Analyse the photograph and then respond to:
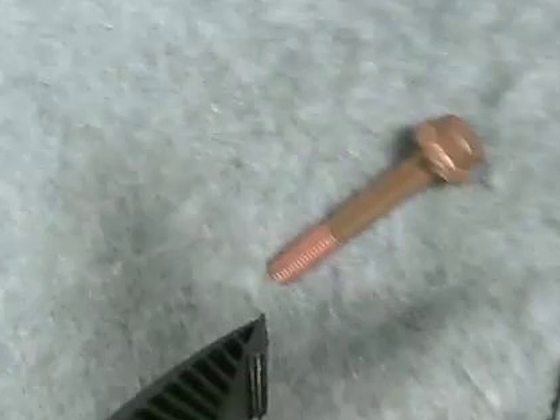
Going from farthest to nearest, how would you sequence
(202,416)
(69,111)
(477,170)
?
(69,111), (477,170), (202,416)

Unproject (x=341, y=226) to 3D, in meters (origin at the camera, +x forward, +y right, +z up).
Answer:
(0.179, 0.018, -0.005)

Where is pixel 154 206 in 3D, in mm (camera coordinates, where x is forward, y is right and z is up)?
(208, -43, 1)

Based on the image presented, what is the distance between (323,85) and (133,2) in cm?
6.7

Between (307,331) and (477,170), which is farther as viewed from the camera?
(307,331)

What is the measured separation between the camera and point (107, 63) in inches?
7.93

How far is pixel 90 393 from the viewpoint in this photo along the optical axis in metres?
0.238

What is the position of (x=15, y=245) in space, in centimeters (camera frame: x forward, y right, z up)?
(23.8, -10.2, -1.4)

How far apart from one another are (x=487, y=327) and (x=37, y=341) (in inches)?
6.87

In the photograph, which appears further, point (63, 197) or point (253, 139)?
point (63, 197)

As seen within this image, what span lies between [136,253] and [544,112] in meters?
0.139

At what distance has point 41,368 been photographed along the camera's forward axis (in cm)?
24.7

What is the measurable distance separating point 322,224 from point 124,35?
0.284 feet

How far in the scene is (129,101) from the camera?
7.92 inches

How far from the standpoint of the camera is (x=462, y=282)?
0.169 metres

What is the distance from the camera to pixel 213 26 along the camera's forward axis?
0.183 meters

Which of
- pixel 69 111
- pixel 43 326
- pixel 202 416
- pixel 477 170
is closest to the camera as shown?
pixel 202 416

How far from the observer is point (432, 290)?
0.174m

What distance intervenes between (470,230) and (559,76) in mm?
45

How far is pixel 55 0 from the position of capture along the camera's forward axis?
204 mm

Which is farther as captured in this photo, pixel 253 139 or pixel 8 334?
pixel 8 334

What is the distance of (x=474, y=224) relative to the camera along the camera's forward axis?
0.165 m

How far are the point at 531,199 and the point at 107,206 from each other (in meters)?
0.139
